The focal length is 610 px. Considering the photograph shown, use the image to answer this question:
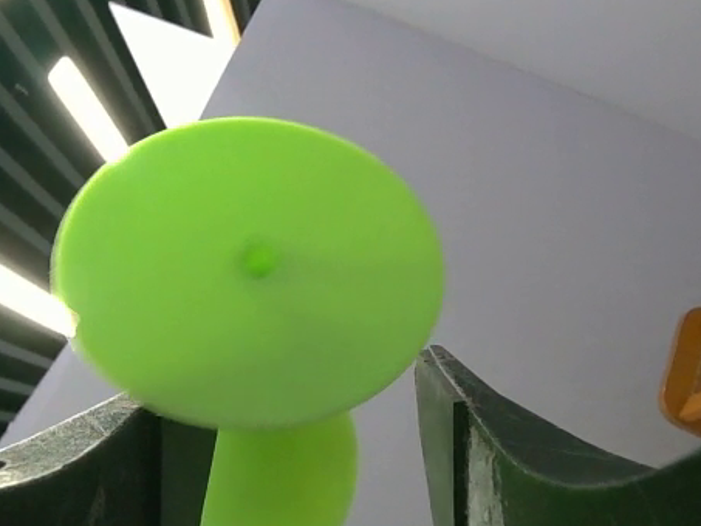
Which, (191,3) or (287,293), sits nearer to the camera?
(287,293)

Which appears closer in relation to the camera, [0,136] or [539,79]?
[539,79]

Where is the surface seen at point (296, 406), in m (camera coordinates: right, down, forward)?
(-0.008, 0.022, 0.093)

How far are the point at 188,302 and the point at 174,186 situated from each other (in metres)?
0.02

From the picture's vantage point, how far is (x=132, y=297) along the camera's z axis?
0.10m

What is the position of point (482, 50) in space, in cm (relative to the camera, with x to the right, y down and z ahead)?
(16.6, -26.9, 78.0)

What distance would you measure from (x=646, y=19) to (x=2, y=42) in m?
1.97

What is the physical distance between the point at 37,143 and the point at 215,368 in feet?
8.19

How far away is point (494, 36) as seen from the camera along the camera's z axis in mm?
748

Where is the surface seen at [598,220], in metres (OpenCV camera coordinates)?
(0.294, -0.050, 0.727)

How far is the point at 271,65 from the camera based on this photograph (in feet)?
2.61

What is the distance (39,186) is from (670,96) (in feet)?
7.59

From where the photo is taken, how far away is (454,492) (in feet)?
0.34

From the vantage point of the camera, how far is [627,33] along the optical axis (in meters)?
0.66

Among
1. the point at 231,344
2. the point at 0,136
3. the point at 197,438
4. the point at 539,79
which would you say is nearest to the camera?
the point at 231,344

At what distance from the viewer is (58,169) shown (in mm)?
2435

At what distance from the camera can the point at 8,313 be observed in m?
2.56

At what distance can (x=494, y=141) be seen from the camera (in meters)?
0.76

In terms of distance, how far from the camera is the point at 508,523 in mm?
71

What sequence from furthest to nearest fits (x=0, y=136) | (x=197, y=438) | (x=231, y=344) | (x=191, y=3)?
(x=191, y=3) > (x=0, y=136) > (x=197, y=438) > (x=231, y=344)

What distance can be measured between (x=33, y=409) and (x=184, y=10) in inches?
98.71

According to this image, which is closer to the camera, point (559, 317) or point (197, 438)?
point (197, 438)
